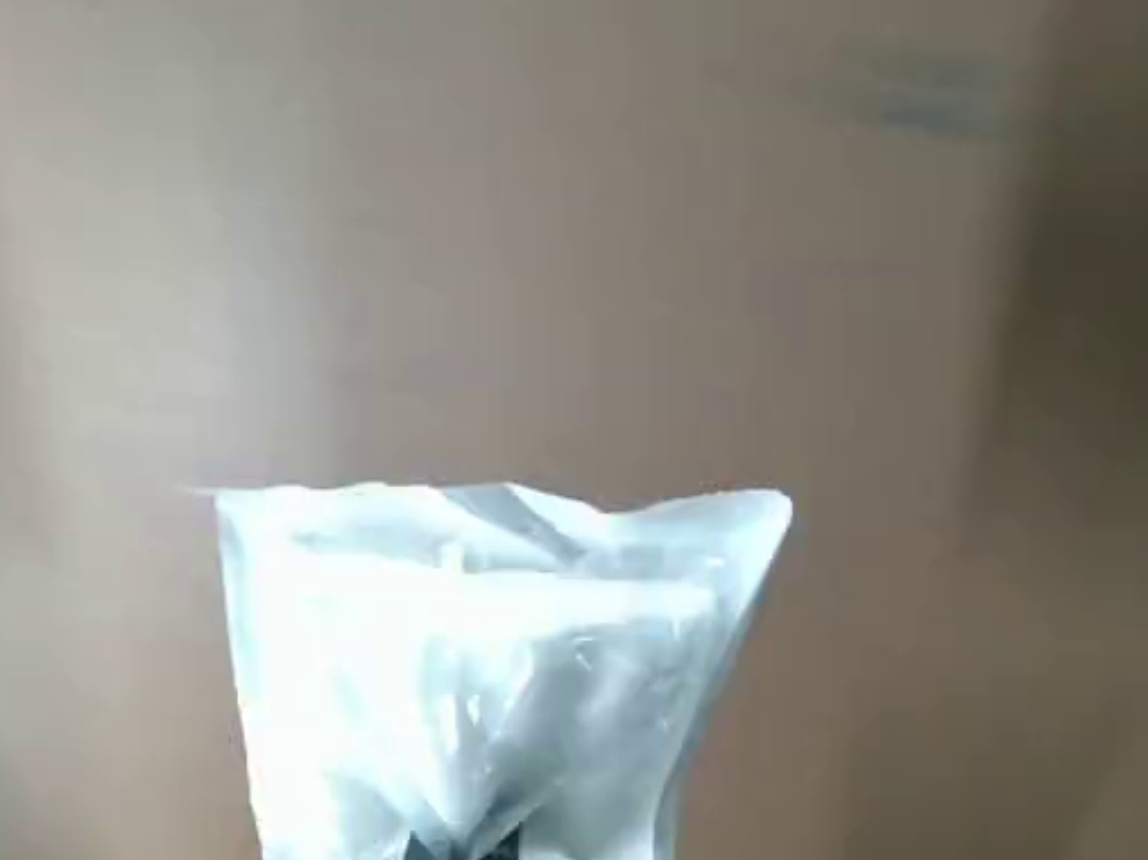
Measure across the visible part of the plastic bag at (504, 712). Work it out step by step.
Real span: about 11.3 cm
Edge pixels: (244, 716), (708, 709)
Apparent span = sqrt((708 - 244)^2 + (716 - 709)^2) = 464 px
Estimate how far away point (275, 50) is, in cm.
26.0
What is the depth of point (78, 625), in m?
0.394
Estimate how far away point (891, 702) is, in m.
0.303
